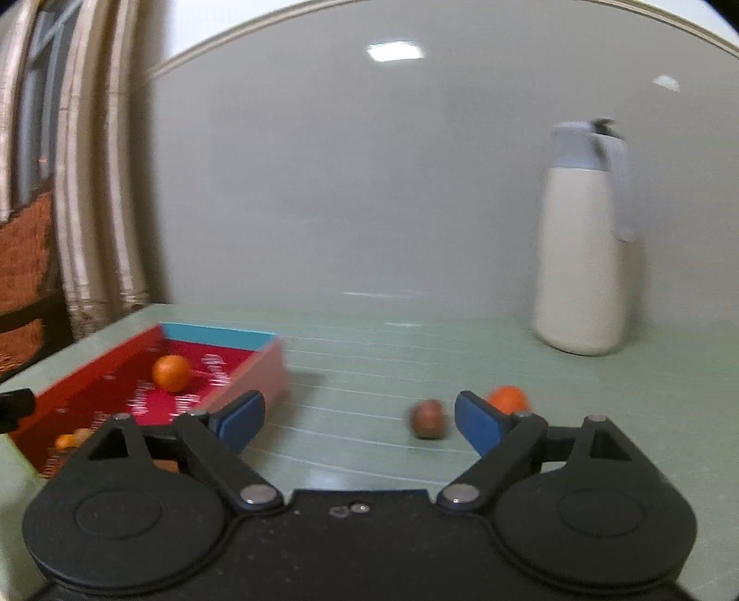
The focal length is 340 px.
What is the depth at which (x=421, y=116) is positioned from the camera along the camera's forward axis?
0.43m

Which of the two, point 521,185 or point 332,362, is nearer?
point 332,362

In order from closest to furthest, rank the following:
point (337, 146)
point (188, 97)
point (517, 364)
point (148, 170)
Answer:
point (517, 364), point (337, 146), point (188, 97), point (148, 170)

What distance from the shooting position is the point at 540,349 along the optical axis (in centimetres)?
36.5

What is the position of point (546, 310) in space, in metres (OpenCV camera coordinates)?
(0.221, -0.004, 0.366)

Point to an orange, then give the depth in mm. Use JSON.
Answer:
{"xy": [508, 399], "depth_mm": 231}

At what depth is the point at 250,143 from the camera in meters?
0.53

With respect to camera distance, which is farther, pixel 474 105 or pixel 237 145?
pixel 237 145

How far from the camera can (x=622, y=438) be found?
6.8 cm

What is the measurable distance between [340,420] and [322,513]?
0.766 ft

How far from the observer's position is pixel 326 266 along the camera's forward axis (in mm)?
553

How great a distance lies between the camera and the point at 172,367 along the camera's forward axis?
0.995ft

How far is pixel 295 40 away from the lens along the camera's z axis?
439mm

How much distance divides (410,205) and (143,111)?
0.66 meters

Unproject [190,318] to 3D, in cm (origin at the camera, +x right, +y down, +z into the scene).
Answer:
(-29.6, 0.8, 54.5)

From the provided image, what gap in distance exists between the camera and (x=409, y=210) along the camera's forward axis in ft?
1.58

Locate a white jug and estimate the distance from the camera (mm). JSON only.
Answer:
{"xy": [584, 259], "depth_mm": 306}

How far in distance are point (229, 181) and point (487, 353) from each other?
0.52 metres

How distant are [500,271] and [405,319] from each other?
0.16 m

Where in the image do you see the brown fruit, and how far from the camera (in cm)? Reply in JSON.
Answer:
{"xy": [428, 418], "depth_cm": 23.6}

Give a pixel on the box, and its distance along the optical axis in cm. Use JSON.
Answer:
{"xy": [258, 370], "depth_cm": 27.0}
